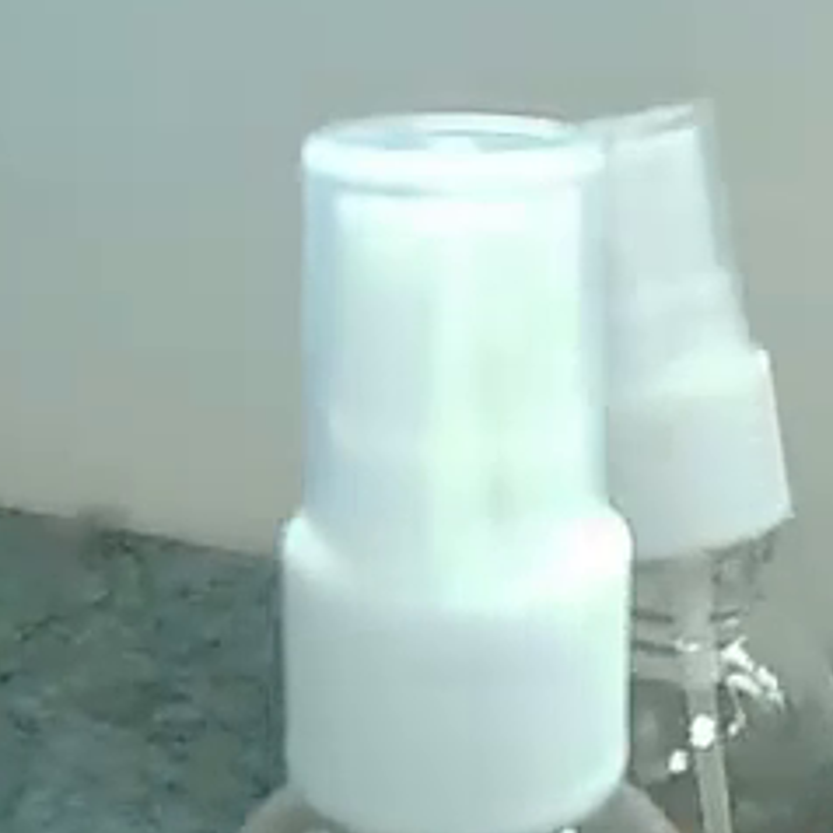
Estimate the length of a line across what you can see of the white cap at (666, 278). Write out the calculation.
Physical span: about 4.2 cm
Edges: (641, 114), (708, 547)
Span in pixels = sqrt((708 - 641)^2 + (547 - 114)^2) = 438 px
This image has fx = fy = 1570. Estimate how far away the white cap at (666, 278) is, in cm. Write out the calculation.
Distance from the camera = focal length * physical span / span in pixels = 1570 * 4.2 / 438 = 15.1 cm
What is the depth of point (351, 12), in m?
0.313
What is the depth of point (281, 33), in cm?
32.0
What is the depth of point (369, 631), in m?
0.099
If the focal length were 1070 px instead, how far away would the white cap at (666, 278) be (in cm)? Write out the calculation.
Distance from the camera = focal length * physical span / span in pixels = 1070 * 4.2 / 438 = 10.3 cm
